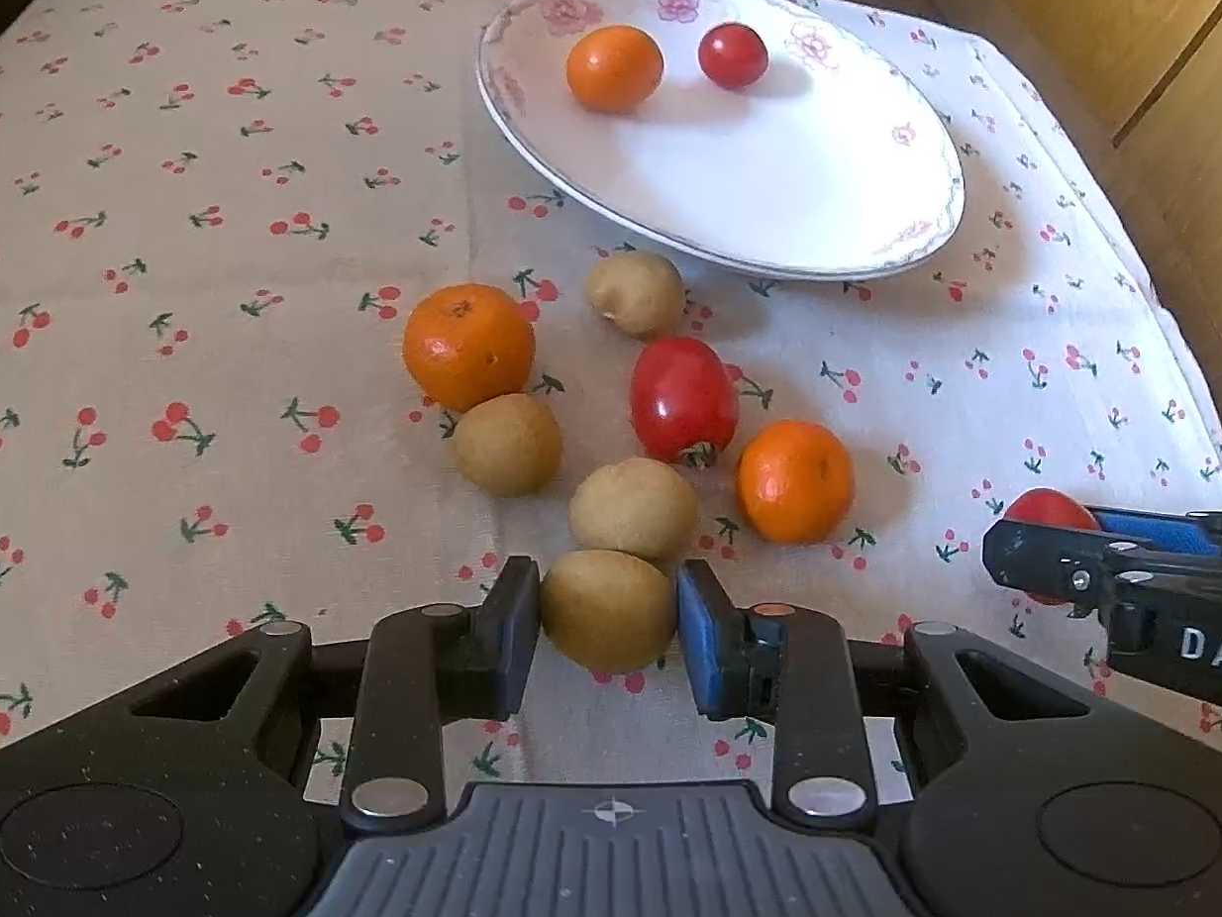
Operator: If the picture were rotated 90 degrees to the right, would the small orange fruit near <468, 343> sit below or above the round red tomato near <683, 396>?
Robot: above
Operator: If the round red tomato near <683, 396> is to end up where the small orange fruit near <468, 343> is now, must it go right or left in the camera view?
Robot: left
